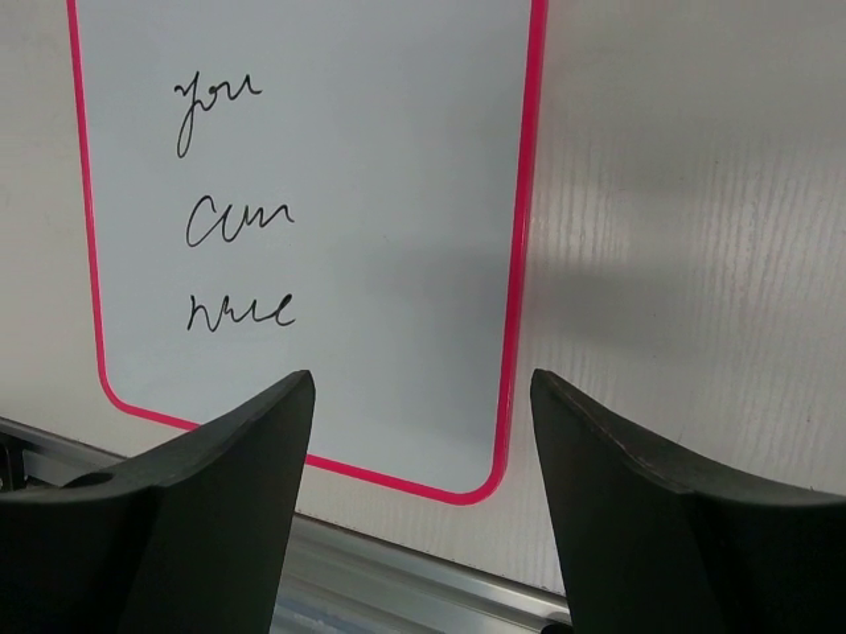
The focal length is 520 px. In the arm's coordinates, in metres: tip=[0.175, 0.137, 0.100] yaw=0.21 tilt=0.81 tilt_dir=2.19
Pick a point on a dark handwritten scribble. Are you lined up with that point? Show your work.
Dark handwritten scribble: pixel (189, 91)
Where the gripper would land, going straight down: (502, 333)
Error right in the picture ~ -0.175 m
Error up in the picture ~ 0.123 m
Picture right, in the arm's axes = (cos(yaw), sin(yaw)) = (cos(0.21), sin(0.21)) = (0.978, 0.208)
Picture up, in the arm's axes = (-sin(yaw), cos(yaw)) = (-0.208, 0.978)
Move = error right * picture right + error up * picture up = -0.175 * (0.978, 0.208) + 0.123 * (-0.208, 0.978) = (-0.197, 0.084) m
New position = tip + move = (0.175, 0.137) + (-0.197, 0.084) = (-0.022, 0.221) m
Distance to move = sqrt((-0.197)**2 + 0.084**2) = 0.214 m
Lined up (within 0.02 m)? 0.214 >= 0.02, so no
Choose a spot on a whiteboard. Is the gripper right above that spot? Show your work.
Whiteboard: pixel (307, 171)
Where the gripper would land, going straight down: (502, 333)
Error right in the picture ~ -0.100 m
Error up in the picture ~ 0.077 m
Picture right, in the arm's axes = (cos(yaw), sin(yaw)) = (cos(0.21), sin(0.21)) = (0.978, 0.208)
Picture up, in the arm's axes = (-sin(yaw), cos(yaw)) = (-0.208, 0.978)
Move = error right * picture right + error up * picture up = -0.100 * (0.978, 0.208) + 0.077 * (-0.208, 0.978) = (-0.114, 0.055) m
New position = tip + move = (0.175, 0.137) + (-0.114, 0.055) = (0.061, 0.192) m
Distance to move = sqrt((-0.114)**2 + 0.055**2) = 0.127 m
Lined up (within 0.02 m)? 0.127 >= 0.02, so no
